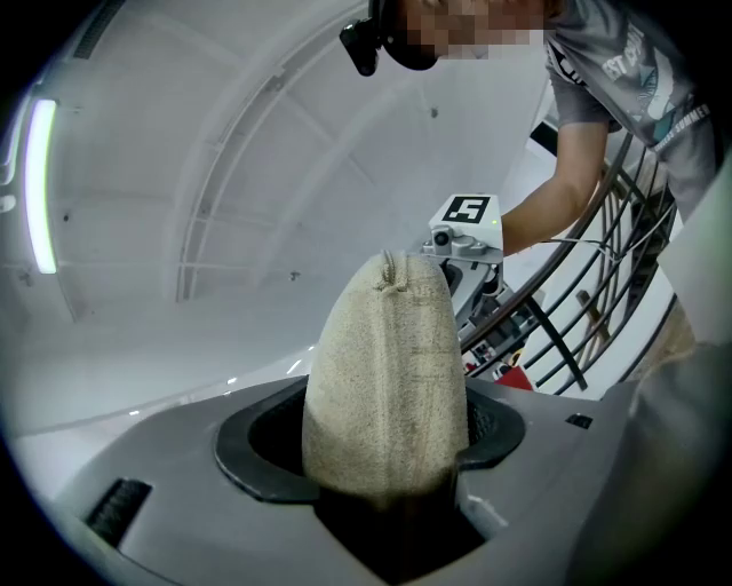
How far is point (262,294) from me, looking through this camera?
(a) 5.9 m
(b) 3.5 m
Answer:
b
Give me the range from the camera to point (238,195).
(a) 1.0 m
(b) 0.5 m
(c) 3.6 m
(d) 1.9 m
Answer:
d
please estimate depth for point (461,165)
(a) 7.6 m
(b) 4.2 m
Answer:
b
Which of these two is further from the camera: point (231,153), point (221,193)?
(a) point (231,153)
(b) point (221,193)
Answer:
b
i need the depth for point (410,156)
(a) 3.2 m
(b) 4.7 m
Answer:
a
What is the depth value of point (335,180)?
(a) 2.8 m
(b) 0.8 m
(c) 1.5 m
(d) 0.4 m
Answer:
a
